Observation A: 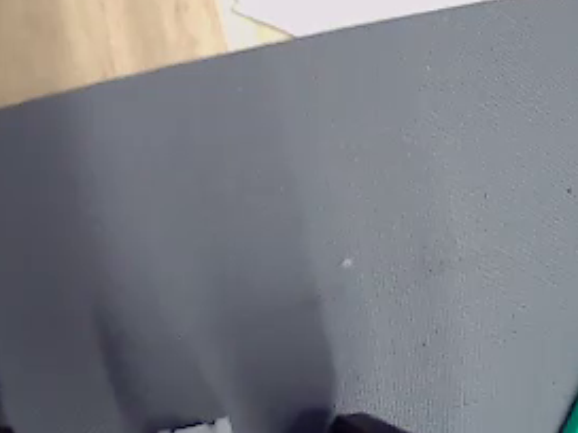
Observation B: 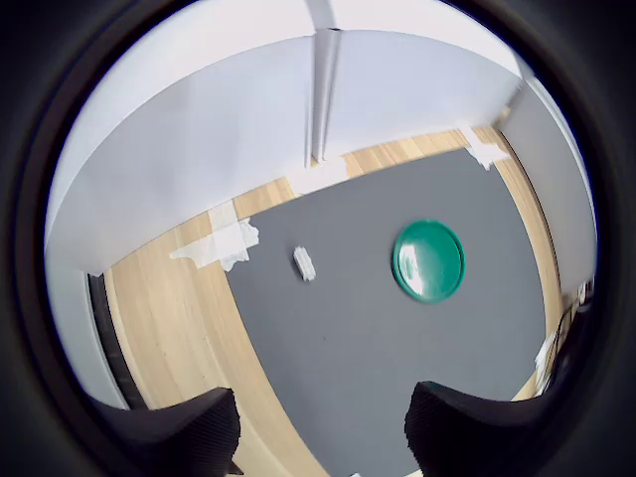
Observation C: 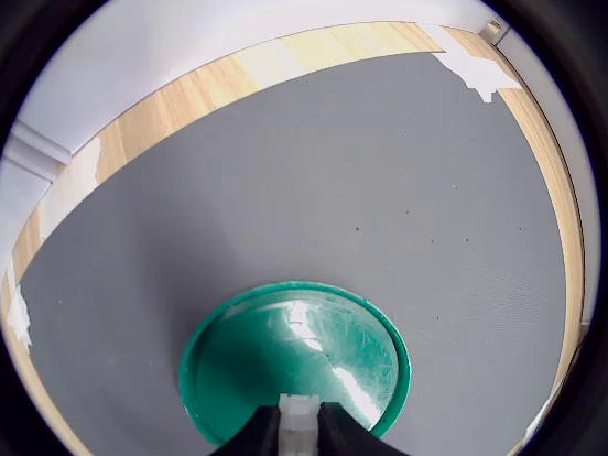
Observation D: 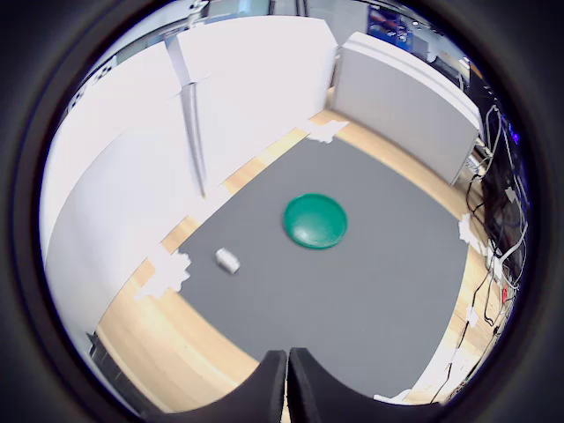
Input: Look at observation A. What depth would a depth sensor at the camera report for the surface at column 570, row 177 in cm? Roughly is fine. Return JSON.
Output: {"estimate_cm": 10}
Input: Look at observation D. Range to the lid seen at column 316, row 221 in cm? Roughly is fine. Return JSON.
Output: {"estimate_cm": 33}
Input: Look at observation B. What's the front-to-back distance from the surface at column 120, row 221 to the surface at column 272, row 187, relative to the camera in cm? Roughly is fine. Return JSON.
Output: {"estimate_cm": 9}
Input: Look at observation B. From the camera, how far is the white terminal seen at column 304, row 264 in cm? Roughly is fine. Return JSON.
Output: {"estimate_cm": 25}
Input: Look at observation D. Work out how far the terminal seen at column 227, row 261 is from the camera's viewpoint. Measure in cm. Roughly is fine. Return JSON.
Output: {"estimate_cm": 28}
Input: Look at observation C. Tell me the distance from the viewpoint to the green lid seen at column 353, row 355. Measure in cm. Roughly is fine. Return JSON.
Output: {"estimate_cm": 10}
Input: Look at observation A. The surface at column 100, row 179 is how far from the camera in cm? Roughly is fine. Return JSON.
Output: {"estimate_cm": 9}
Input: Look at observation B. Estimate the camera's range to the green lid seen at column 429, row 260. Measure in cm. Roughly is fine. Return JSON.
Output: {"estimate_cm": 27}
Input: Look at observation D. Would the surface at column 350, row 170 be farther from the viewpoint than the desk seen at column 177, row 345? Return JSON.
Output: {"estimate": true}
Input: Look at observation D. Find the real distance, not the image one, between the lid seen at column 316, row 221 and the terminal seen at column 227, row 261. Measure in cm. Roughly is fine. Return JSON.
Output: {"estimate_cm": 13}
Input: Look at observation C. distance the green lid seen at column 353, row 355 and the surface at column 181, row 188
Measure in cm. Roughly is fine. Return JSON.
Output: {"estimate_cm": 9}
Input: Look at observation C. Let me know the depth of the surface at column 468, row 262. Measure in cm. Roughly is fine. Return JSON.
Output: {"estimate_cm": 11}
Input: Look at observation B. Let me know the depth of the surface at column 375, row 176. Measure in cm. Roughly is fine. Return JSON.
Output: {"estimate_cm": 30}
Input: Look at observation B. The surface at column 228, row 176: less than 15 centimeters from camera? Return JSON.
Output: {"estimate": false}
